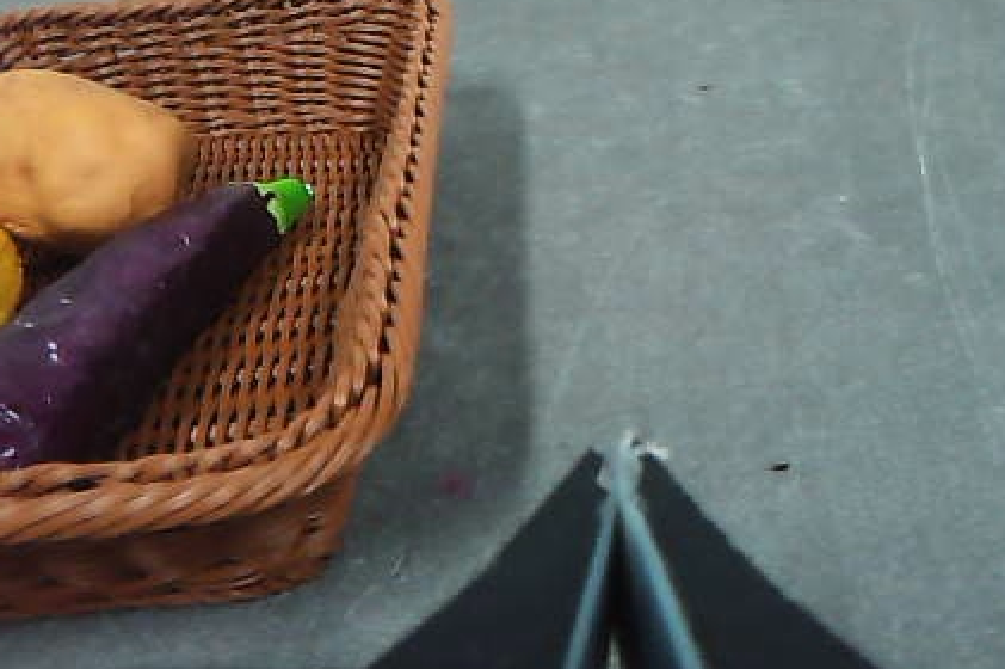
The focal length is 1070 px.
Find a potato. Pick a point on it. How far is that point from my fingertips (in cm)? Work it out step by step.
Where the fingertips would meet: at (629, 474), depth ≈ 13.4 cm
Potato: at (72, 161), depth ≈ 32.9 cm
Ahead = object depth - fingertip depth = 32.9 - 13.4 = 19.5 cm
Right of the fingertips ≈ -16.9 cm
Down from the fingertips ≈ -5.8 cm
Straight-line distance = √(ahead² + right² + down²) = √(19.5² + (-16.9)² + (-5.8)²) = 26.4 cm
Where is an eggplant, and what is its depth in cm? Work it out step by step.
Location: (68, 376)
Edges: (54, 283), (161, 382)
Apparent size = √((161 - 54)² + (382 - 283)²) = 146 px
True size ≈ 3.8 cm
Distance = focal length · true size / apparent size = 1070 · 3.8 / 146 = 27.8 cm
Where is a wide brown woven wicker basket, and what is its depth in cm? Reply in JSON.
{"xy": [311, 80], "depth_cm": 45.0}
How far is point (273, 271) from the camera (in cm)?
36.6
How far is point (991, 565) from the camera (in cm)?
26.4
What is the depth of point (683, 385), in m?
0.324
